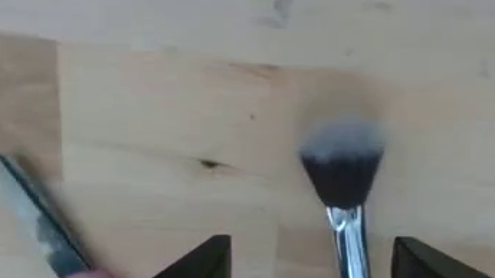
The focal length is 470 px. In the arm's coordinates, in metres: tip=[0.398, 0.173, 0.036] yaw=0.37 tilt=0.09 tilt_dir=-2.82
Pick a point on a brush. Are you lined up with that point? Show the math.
Brush: pixel (354, 259)
Going straight down, the gripper lands at: (315, 189)
Gap right in the picture ≈ 0.013 m
Gap up in the picture ≈ -0.024 m
Picture right, in the arm's axes = (cos(yaw), sin(yaw)) = (cos(0.37), sin(0.37)) = (0.932, 0.362)
Picture up, in the arm's axes = (-sin(yaw), cos(yaw)) = (-0.362, 0.932)
Move = gap right × picture right + gap up × picture up = 0.013 × (0.932, 0.362) + (-0.024) × (-0.362, 0.932) = (0.021, -0.018) m
Target = tip + move = (0.398, 0.173) + (0.021, -0.018) = (0.419, 0.155) m
Distance to move = √(0.021² + (-0.018)²) = 0.028 m
Lined up (within 0.02 m)? 0.028 ≥ 0.02, so no
